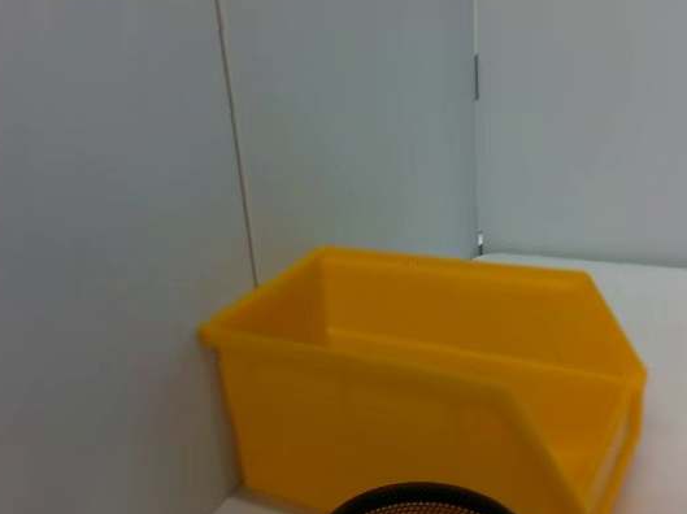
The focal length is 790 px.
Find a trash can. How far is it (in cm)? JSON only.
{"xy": [437, 390], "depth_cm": 37.6}
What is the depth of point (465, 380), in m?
0.364
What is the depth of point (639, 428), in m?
0.455
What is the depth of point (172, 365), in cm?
43.8
